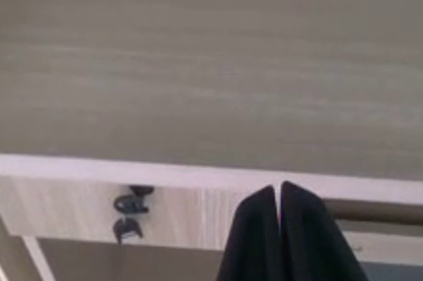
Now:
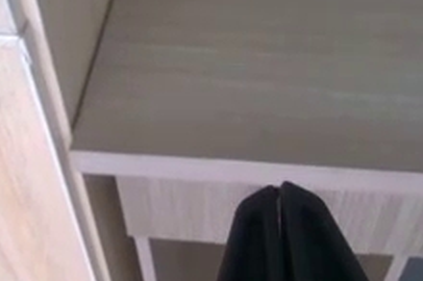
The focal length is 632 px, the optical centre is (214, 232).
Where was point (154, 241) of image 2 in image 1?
[42, 240]
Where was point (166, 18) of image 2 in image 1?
[40, 17]
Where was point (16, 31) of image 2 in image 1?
out of view
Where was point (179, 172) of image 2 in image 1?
[33, 170]
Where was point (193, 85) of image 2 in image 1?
[54, 84]
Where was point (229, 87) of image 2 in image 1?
[91, 86]
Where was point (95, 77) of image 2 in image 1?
out of view
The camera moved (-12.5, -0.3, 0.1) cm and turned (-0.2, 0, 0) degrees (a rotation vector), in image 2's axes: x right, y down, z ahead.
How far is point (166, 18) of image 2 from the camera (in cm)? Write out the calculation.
In image 1: (40, 17)
Lens distortion: small
With the camera's turn undone = (40, 17) rotated by (0.2, 0, 0) degrees = (40, 15)
Disparity in x = 40 - 166 = -126 px
Pixels from centre = 40 - 214 = -174 px
Depth = (focal length × move right - pixels from centre × move ahead) / disparity = (632 × (-12.5) - (-174) × 0.1) / (-126) = (-7900 - (-17.4)) / (-126) = -7882.6 / (-126) = 62.6 cm
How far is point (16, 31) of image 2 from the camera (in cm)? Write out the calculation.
In image 1: out of view, so can't triangulate
Depth ≈ 43.0 cm
